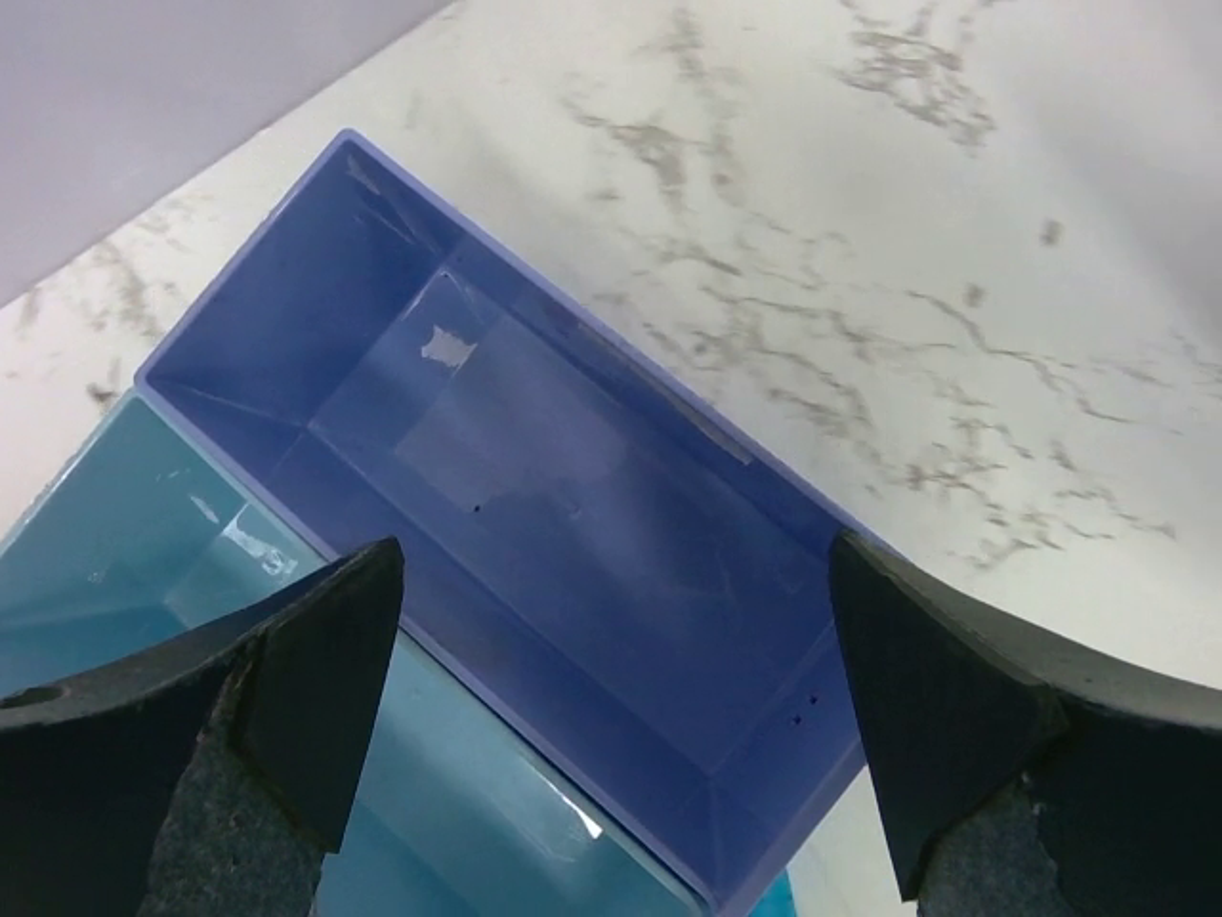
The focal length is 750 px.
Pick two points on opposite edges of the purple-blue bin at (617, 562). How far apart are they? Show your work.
Real span: about 17.3 cm
Opposite edges: (254, 237), (849, 778)
Span in pixels = sqrt((849 - 254)^2 + (778 - 237)^2) = 804 px
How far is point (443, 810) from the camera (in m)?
0.214
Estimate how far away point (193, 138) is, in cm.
24.1
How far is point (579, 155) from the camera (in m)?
0.236
